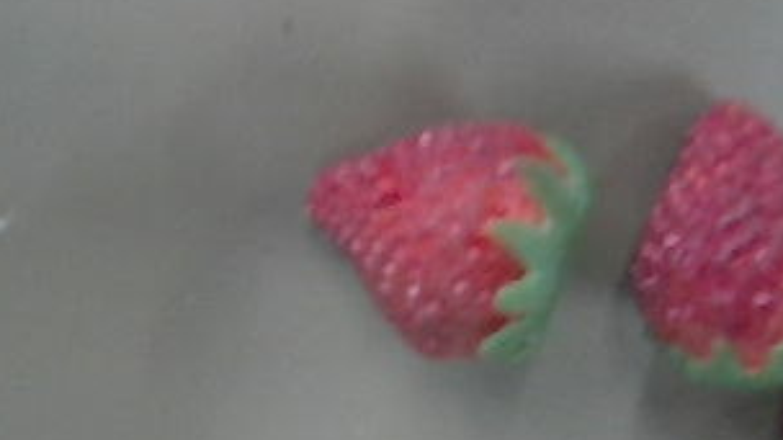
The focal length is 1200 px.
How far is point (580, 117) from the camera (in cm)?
17.3
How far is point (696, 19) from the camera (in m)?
0.17
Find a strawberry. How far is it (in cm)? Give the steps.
Position in the image: (454, 217)
Endpoints: (330, 241), (567, 241)
Apparent span = 567 − 330 = 237 px
True span ≈ 3.1 cm
Depth = focal length × true span / apparent span = 1200 × 3.1 / 237 = 15.7 cm
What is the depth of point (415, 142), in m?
0.16
